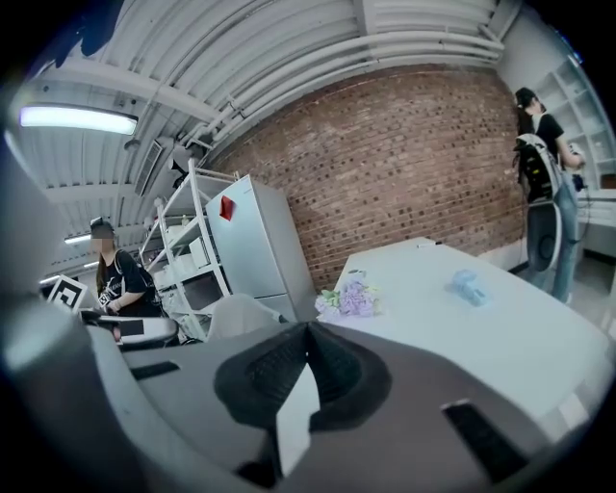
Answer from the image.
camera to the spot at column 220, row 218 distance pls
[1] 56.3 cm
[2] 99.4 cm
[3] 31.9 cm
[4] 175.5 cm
2
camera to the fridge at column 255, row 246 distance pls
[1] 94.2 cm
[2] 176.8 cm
1
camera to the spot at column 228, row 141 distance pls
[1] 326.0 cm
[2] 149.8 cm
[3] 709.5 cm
2
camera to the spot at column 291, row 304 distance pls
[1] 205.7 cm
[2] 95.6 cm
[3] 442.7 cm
2
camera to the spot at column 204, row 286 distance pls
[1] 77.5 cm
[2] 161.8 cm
2
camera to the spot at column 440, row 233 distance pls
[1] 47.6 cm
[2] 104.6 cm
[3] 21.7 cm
2
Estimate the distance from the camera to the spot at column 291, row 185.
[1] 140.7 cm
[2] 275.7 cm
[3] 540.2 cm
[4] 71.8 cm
1
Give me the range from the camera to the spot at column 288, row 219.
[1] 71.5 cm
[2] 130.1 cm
2
